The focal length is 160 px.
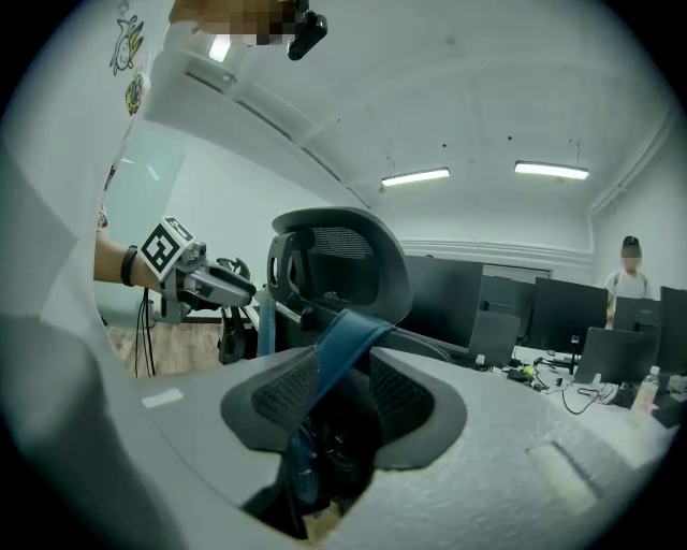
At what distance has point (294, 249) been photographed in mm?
249

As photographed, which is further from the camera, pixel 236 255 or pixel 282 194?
pixel 282 194

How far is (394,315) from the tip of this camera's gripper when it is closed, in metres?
0.143

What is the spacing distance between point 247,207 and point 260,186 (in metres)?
0.437

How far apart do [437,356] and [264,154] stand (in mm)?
3323

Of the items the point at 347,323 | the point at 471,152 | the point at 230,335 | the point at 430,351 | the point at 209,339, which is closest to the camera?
the point at 430,351

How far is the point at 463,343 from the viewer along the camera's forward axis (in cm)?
45.8

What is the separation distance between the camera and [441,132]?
68.77 inches

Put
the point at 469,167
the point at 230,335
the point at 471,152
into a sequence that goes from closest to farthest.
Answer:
the point at 230,335 → the point at 471,152 → the point at 469,167

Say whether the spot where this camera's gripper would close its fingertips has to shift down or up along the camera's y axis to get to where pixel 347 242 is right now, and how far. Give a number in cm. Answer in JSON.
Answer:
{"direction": "up", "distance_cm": 9.8}

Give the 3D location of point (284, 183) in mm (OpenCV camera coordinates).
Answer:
(-1064, -1598, 2607)

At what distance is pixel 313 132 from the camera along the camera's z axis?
7.258 ft

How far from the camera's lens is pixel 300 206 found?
9.394 feet

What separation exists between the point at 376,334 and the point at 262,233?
106.20 inches

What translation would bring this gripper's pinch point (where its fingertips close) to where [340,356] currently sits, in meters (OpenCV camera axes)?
(0.003, 0.054, 0.085)

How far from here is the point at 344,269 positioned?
261 millimetres

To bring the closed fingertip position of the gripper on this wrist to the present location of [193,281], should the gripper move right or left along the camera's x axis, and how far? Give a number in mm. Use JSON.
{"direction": "left", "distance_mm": 214}

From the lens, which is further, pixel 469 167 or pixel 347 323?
pixel 469 167

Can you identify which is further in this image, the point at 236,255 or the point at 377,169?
the point at 377,169

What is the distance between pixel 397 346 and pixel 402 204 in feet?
13.837

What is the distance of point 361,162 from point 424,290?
332.8 cm

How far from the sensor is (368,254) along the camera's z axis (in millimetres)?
234

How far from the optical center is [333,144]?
2607 mm

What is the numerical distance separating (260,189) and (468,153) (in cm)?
344.0

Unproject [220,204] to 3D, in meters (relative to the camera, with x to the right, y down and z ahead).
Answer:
(-1.781, -0.972, 1.906)

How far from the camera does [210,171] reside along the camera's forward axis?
5.644ft

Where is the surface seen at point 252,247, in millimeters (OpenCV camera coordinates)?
(-1427, -382, 2321)
